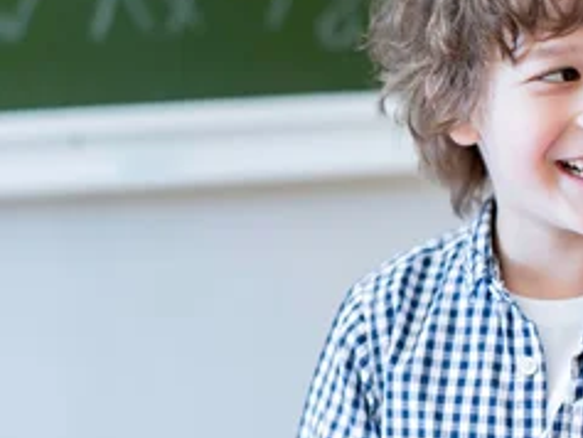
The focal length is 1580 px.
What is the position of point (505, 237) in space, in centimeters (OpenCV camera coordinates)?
(18, 2, 138)

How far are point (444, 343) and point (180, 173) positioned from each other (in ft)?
3.11

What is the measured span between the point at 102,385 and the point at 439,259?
3.24ft

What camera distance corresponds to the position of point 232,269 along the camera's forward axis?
7.62 ft

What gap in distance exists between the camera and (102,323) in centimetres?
228

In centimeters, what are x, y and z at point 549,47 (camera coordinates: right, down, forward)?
(20, -14, 127)

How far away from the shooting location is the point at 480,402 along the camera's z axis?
4.33 ft

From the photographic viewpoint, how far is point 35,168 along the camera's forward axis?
86.5 inches

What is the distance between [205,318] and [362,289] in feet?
3.07

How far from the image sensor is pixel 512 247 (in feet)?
4.51

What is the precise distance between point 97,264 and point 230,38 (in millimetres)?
378

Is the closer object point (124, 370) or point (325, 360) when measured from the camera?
point (325, 360)

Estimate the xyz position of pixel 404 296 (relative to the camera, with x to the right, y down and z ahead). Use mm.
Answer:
(99, 68, 1393)

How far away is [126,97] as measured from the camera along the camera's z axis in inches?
87.7

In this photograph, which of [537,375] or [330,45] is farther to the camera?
[330,45]

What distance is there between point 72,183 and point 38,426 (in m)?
0.37

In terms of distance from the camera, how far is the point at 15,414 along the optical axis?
89.2 inches

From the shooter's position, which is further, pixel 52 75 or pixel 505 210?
pixel 52 75

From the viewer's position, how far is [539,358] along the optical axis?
4.30ft

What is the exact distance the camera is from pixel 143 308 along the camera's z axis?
90.5 inches

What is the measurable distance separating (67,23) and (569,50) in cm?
109
